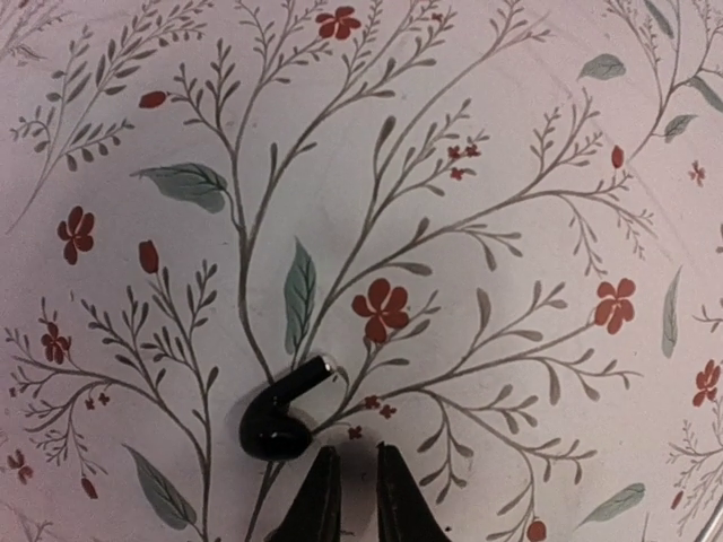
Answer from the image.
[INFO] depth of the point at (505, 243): 0.101 m
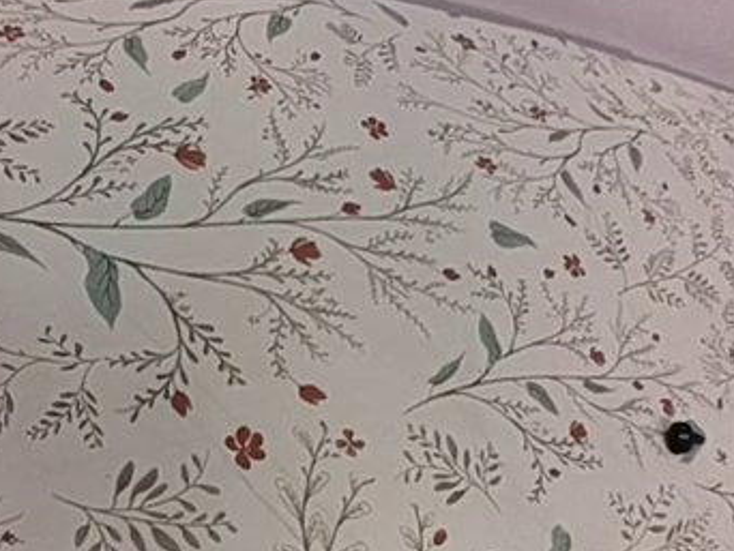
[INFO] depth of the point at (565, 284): 0.413 m
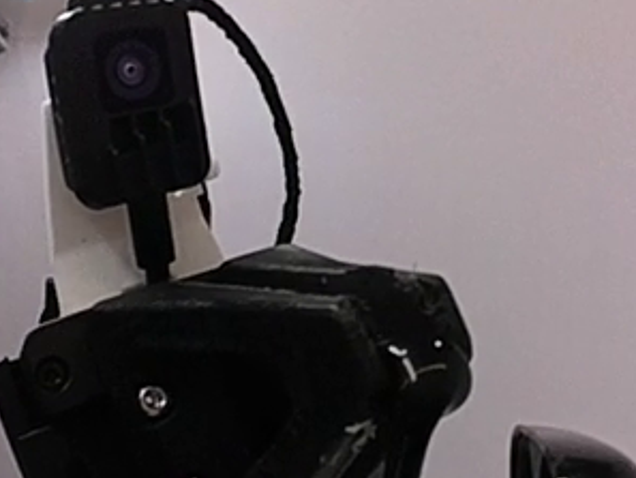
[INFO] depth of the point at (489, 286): 0.756 m
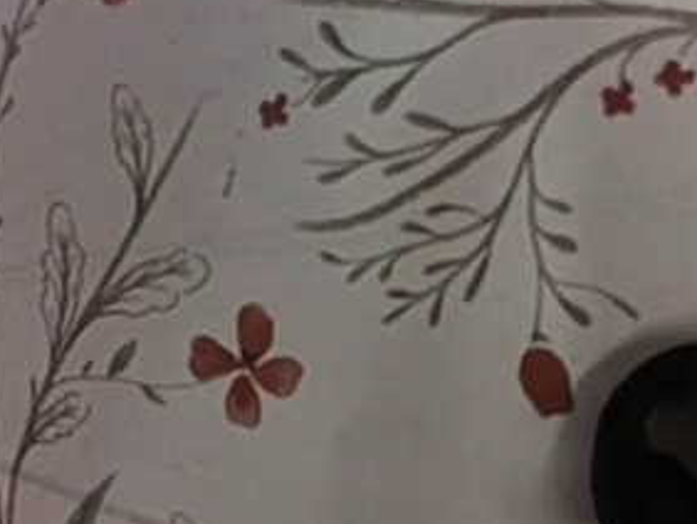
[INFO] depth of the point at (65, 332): 0.109 m
